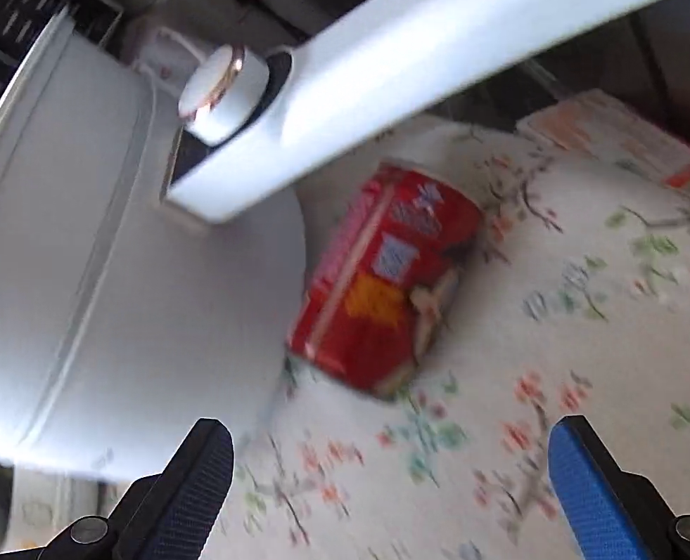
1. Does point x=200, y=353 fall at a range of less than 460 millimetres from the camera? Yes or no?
yes
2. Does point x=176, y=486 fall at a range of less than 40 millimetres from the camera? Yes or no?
no
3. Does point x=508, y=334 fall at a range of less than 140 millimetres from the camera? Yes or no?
no
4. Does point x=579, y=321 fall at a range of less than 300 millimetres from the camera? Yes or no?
yes
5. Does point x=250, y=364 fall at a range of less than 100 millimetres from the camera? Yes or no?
no
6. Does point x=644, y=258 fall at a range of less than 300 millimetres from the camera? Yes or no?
yes
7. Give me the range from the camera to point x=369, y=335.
186 millimetres
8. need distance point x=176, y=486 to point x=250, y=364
163 millimetres
